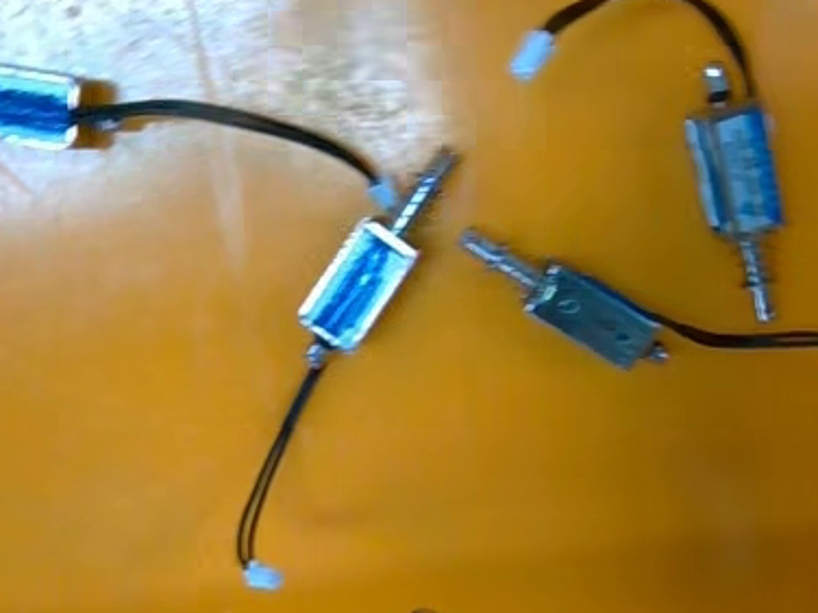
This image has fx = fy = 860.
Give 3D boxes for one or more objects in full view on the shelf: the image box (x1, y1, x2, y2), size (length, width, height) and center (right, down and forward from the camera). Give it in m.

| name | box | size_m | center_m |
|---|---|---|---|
| small blue solenoid | [685, 63, 783, 322] | [0.060, 0.016, 0.016] | [0.077, -0.025, 0.205] |

